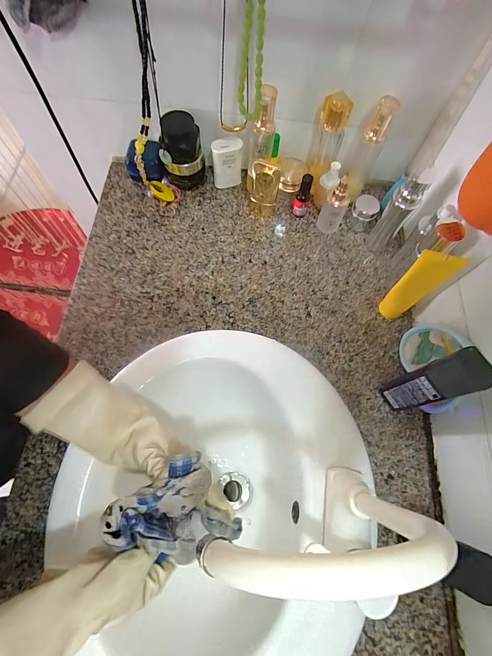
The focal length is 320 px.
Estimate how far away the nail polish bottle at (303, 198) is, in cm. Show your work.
Edges: (310, 174), (295, 217)
Real size ≈ 8.5 cm
Size in pixels = √((310 - 295)² + (217 - 174)²) = 46 px
Depth = focal length · real size / size in pixels = 320 · 8.5 / 46 = 59.1 cm
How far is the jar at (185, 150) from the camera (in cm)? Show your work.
Edges: (173, 110), (188, 190)
Real size ≈ 15.3 cm
Size in pixels = √((188 - 173)² + (190 - 110)²) = 81 px
Depth = focal length · real size / size in pixels = 320 · 15.3 / 81 = 60.4 cm
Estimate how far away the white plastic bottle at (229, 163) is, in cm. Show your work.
Edges: (226, 137), (231, 188)
Real size ≈ 9.8 cm
Size in pixels = √((231 - 226)² + (188 - 137)²) = 51 px
Depth = focal length · real size / size in pixels = 320 · 9.8 / 51 = 61.5 cm
